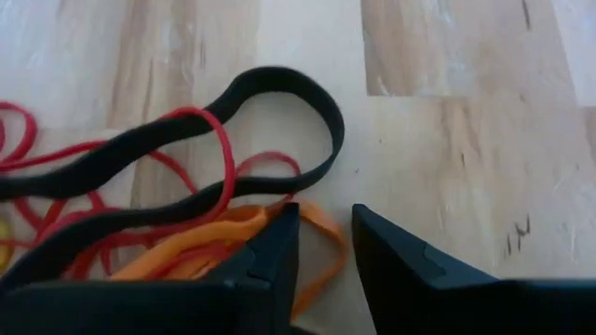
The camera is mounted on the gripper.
**Question:** Where along the depth axis is the spot at (367, 194), counting from the camera?
[A] 5.8 cm [B] 11.1 cm
**Answer:** B

**Question:** Report the point-to-point distance between the spot at (367, 194) and the spot at (244, 169).
[A] 4.7 cm [B] 6.8 cm
**Answer:** A

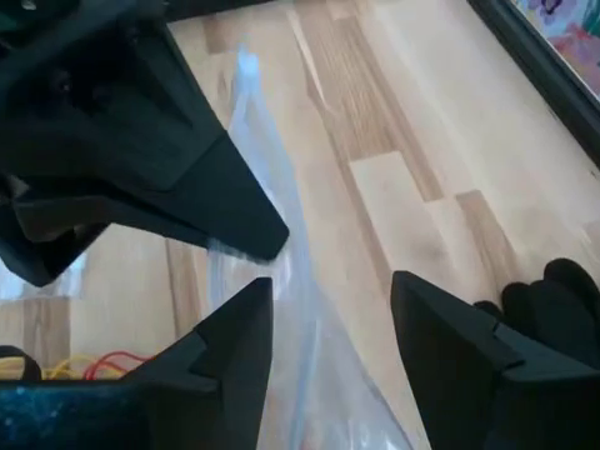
**Question:** Where along the depth axis is the spot at (413, 410), counting from the camera?
[A] 23.7 cm [B] 48.6 cm
**Answer:** A

**Question:** Report the point-to-point distance between the spot at (403, 429) and the spot at (454, 171).
[A] 11.6 cm [B] 18.9 cm
**Answer:** B

